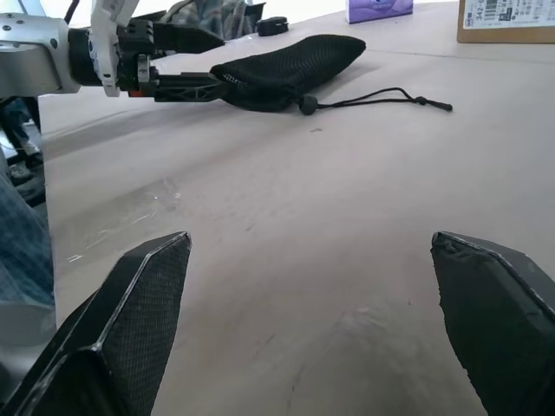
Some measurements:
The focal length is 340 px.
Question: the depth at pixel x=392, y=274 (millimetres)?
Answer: 121 mm

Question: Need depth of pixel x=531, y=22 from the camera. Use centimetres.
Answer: 30.7 cm

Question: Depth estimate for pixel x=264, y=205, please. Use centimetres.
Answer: 17.2 cm

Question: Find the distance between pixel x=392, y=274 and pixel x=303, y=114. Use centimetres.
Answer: 17.2 cm

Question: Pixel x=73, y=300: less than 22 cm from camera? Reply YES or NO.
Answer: YES

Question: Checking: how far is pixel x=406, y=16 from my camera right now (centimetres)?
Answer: 56.5 cm

